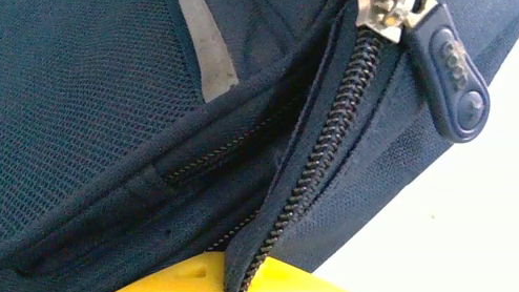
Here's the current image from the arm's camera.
Q1. Which way does the zip slider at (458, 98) travel if it's shoved inward, toward the photo's middle, left or right?
A1. left

Q2. Would the NumPy slice img[:, img.shape[1] // 2:] include the zip slider?
A2. yes

